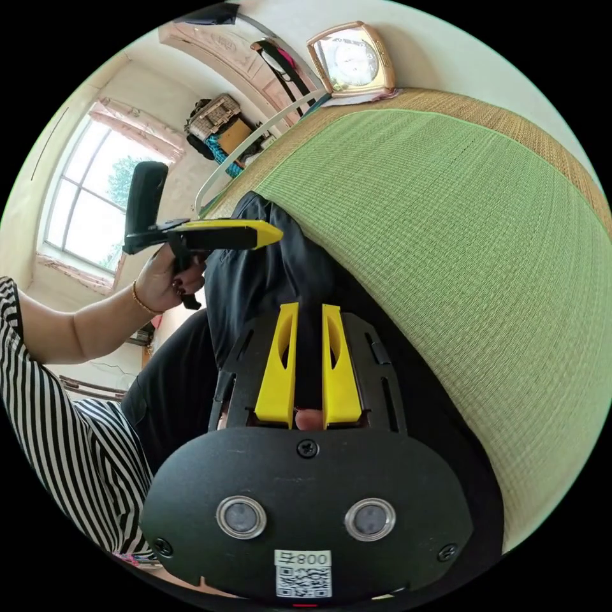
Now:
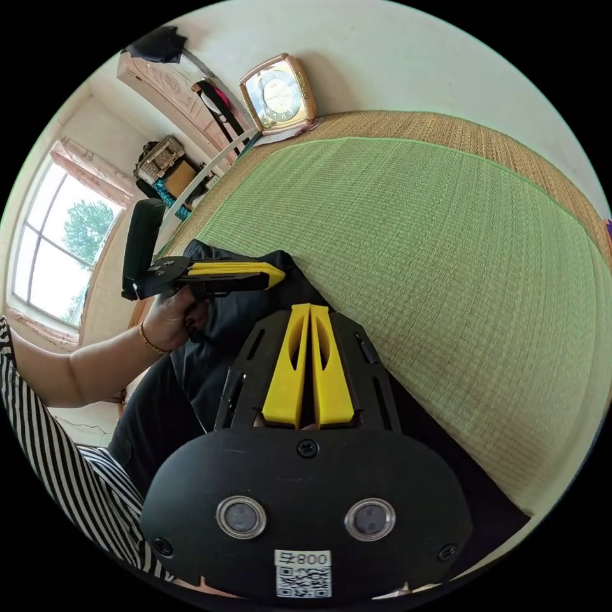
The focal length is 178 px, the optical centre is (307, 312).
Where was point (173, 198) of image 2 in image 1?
[225, 154]
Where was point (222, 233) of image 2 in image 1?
[285, 188]
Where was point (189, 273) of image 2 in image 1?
moved
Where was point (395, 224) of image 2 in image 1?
[501, 222]
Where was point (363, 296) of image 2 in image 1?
[464, 294]
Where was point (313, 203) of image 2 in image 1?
[404, 171]
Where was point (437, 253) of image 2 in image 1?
[538, 269]
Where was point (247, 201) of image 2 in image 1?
[318, 158]
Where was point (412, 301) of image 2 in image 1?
[512, 316]
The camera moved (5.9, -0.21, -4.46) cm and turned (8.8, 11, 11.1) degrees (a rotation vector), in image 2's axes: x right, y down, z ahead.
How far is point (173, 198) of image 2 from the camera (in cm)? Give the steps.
In image 1: (225, 154)
Lens distortion: too large to triangulate
Estimated depth ≈ 155.4 cm
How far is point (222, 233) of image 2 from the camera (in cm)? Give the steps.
In image 1: (285, 188)
Lens distortion: too large to triangulate
Estimated depth ≈ 44.3 cm
